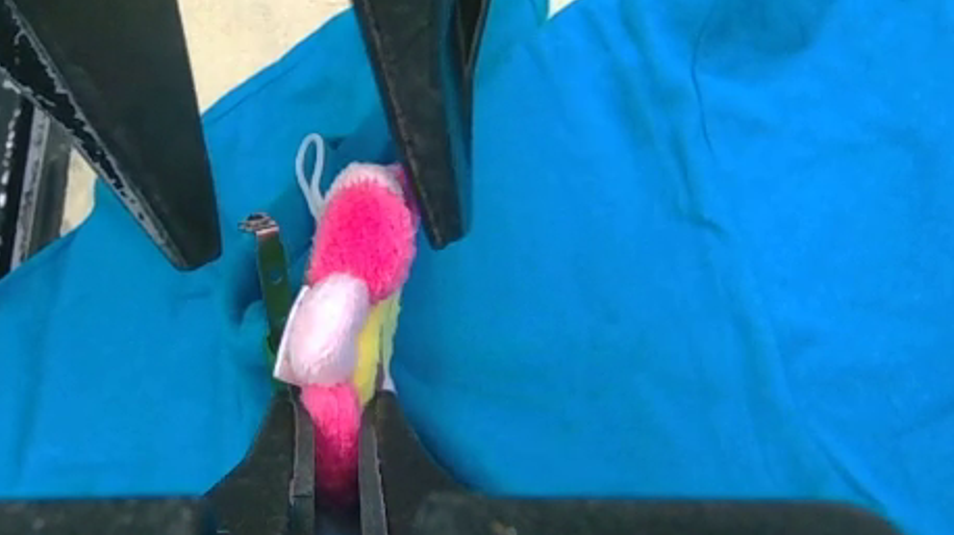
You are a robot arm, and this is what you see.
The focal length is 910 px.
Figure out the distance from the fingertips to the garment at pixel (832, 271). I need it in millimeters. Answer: 151 mm
